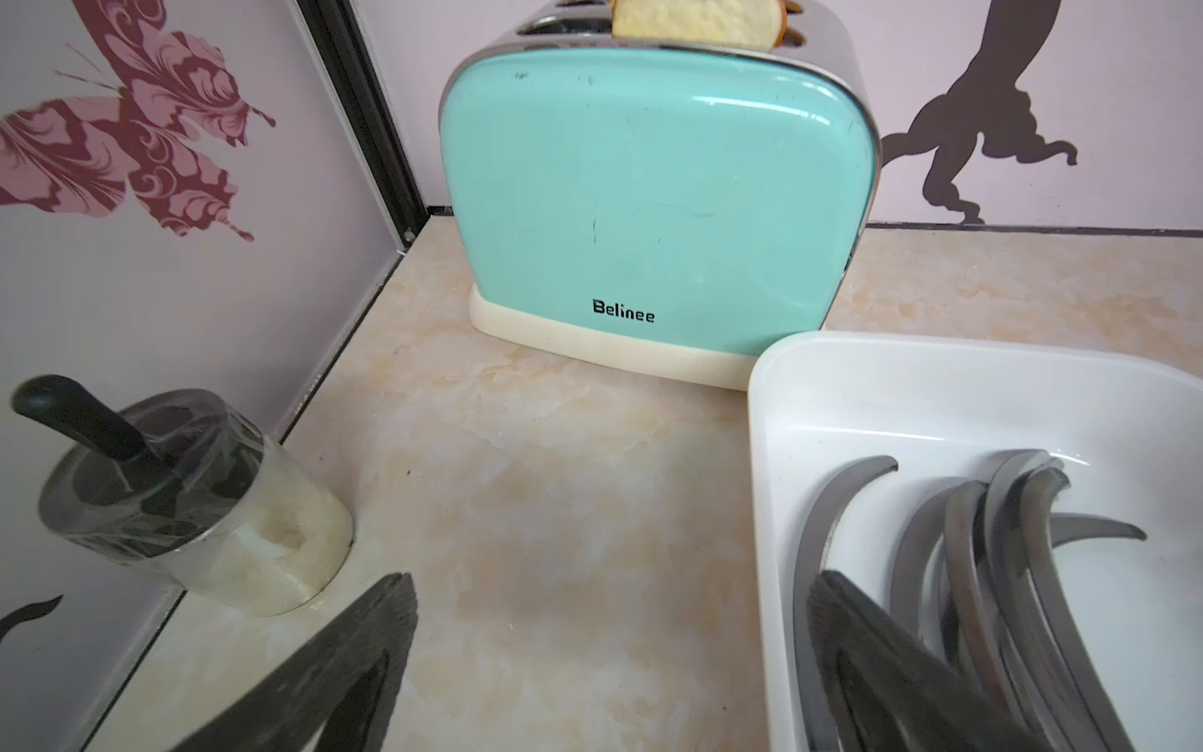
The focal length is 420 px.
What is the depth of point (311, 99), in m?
0.379
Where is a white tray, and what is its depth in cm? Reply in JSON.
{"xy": [929, 400], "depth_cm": 25.5}
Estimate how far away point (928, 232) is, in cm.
42.6
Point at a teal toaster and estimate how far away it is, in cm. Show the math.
Location: (661, 176)
Edges: (449, 192), (872, 196)
Size in pixels = sqrt((872 - 449)^2 + (196 - 192)^2) = 423 px
Real size: about 22.9 cm
Depth = focal length * real size / size in pixels = 420 * 22.9 / 423 = 22.7 cm
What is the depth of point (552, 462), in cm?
27.4
